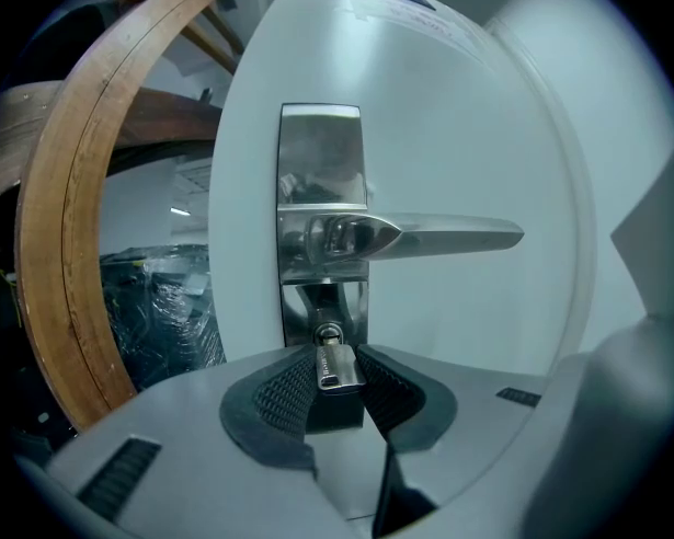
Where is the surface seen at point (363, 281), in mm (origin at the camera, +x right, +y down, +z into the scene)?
(19, 9, 121)

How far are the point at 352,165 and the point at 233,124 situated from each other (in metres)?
0.100

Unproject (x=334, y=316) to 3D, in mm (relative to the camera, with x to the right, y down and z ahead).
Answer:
(-2, 34, 120)

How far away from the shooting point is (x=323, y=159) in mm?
100

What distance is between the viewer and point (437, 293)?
0.430 feet

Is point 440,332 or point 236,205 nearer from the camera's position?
point 236,205

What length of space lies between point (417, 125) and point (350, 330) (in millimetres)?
187

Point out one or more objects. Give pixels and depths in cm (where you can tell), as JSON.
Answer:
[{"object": "steel lock plate", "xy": [322, 207], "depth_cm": 10.1}, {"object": "keyhole", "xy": [327, 336], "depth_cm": 11.6}, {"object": "small silver key", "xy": [334, 366], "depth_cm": 9.8}, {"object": "lever handle", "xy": [443, 236]}]

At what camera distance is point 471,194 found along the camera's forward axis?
0.127 m

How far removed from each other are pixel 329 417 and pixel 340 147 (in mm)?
226

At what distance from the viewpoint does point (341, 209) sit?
0.103m

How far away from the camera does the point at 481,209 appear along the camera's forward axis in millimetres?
131

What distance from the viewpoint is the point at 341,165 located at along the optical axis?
0.102 meters

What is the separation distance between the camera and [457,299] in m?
0.136

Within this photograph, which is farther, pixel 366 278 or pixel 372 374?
pixel 366 278

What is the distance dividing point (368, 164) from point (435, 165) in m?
0.065

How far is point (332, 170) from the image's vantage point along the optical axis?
0.332ft

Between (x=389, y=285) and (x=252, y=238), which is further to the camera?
(x=389, y=285)
